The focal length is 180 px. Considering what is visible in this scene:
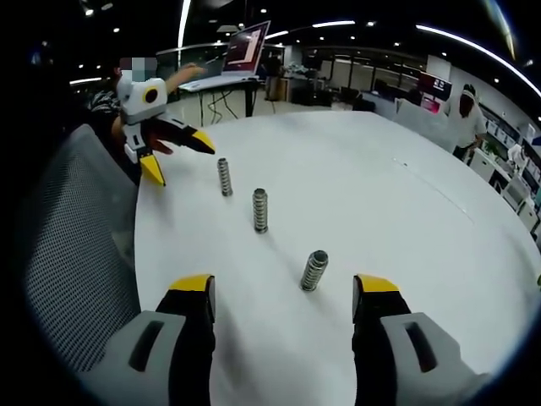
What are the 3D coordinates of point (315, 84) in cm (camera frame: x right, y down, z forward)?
(99.0, -300.6, 382.8)

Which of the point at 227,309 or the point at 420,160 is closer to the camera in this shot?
the point at 227,309

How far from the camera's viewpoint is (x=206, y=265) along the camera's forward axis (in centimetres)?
17.3

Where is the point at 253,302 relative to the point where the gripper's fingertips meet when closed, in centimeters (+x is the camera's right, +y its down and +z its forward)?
(-2.6, 3.2, 2.0)

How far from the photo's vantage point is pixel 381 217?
23.4 cm

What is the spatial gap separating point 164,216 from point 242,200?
0.396 feet

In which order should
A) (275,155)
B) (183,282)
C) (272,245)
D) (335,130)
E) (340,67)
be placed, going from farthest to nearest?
(340,67) > (335,130) > (275,155) > (272,245) > (183,282)

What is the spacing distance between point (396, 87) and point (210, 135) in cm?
462.1

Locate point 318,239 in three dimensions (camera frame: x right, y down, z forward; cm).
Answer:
(4.8, 4.5, 20.4)

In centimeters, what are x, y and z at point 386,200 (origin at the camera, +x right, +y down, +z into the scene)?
(18.8, -0.2, 26.7)

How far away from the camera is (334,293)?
152 mm

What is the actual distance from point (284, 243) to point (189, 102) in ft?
14.224

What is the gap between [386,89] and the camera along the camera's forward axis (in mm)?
3083

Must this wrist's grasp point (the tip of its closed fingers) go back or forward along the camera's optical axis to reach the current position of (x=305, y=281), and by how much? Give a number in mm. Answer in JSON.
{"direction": "forward", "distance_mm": 24}

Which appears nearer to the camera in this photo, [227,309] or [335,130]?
[227,309]

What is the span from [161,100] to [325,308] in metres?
0.350

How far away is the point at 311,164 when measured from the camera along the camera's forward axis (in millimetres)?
345

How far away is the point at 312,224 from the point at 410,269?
0.144 metres

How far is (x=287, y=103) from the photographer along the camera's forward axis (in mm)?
3902

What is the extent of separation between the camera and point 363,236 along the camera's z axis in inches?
8.18

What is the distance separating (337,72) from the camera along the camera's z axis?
3693mm

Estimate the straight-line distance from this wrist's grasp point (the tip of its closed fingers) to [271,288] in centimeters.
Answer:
4.0

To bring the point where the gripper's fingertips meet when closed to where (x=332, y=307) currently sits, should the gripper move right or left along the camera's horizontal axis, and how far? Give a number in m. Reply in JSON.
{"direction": "right", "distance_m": 0.048}

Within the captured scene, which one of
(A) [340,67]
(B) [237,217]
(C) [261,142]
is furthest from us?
(A) [340,67]

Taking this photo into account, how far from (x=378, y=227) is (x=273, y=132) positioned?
1.259 feet

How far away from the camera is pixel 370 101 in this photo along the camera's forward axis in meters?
3.265

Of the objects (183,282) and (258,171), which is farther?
(258,171)
